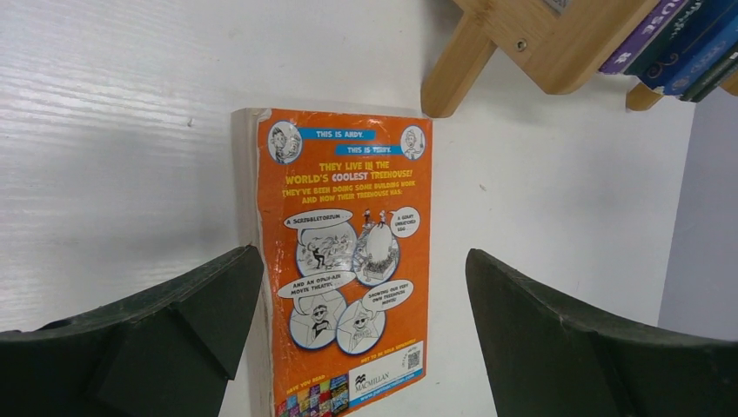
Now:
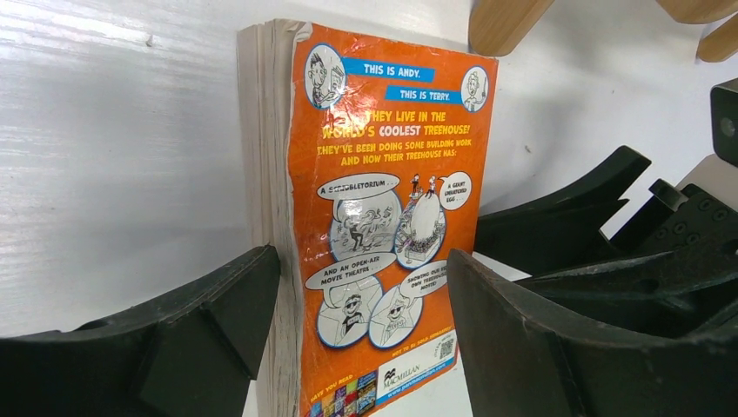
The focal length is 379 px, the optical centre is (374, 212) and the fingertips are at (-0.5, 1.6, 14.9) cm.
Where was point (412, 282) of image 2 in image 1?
[373, 297]
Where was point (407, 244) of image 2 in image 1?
[365, 265]
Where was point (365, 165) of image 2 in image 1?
[322, 203]
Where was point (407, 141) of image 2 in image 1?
[357, 184]
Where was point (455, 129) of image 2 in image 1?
[399, 173]
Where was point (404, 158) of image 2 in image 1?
[355, 197]
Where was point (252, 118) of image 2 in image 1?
[240, 172]
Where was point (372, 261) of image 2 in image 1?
[335, 277]
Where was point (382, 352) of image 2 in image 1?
[351, 357]
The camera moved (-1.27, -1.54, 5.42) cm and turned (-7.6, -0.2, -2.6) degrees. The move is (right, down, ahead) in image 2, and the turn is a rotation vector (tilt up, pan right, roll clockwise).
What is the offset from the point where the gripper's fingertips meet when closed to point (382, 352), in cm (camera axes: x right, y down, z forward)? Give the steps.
Same point in image 1: (351, 357)
Lens distortion: small
Without the rotation = (351, 357) rotated by (7.6, 0.2, 2.6) degrees = (348, 301)
Disparity in y = 301 - 352 = -51 px
Pixels from centre = 301 - 212 = 89 px
Depth = (focal length · move down - pixels from centre · move ahead) / disparity = (379 · (-1.54) - 89 · 5.42) / (-51) = (-583.66 - 482.38) / (-51) = -1066.04 / (-51) = 20.9 cm
Right of the camera = (x - centre x) · depth / focal length = (382 - 374) · 20.9 / 379 = 0.4 cm
Down from the camera = (y - centre y) · depth / focal length = (352 - 212) · 20.9 / 379 = 7.7 cm
Offset = (right, down, depth) - fingertips = (0.4, 7.7, 20.9) - (-0.5, 1.6, 14.9) = (0.9, 6.1, 6.0) cm
Would the fingertips close on that exact spot? no
